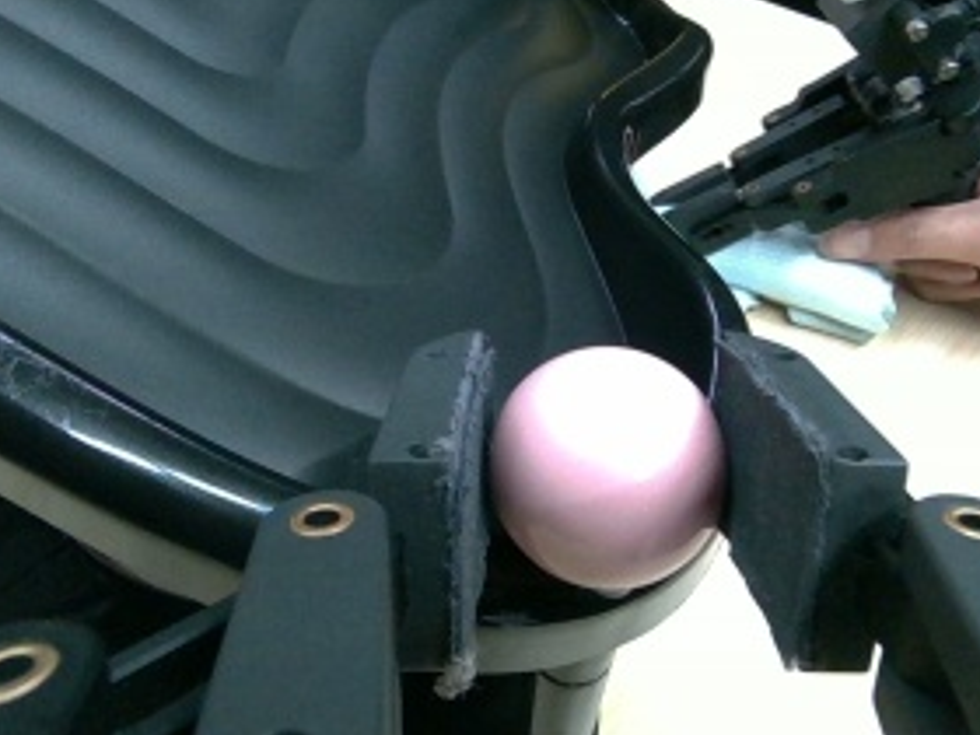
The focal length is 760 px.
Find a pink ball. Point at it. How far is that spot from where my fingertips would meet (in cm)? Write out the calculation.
Where the fingertips would meet: at (600, 394), depth: about 11.4 cm
Pink ball: at (607, 463), depth: about 8.6 cm
Forward = object depth - fingertip depth = 8.6 - 11.4 = -2.8 cm
Right of the fingertips: about -0.2 cm
Down from the fingertips: about 0.6 cm
Distance = sqrt(forward^2 + right^2 + down^2) = sqrt((-2.8)^2 + (-0.2)^2 + 0.6^2) = 2.9 cm
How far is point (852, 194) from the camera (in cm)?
28.1
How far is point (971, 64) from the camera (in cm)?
26.0
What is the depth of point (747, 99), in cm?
47.5
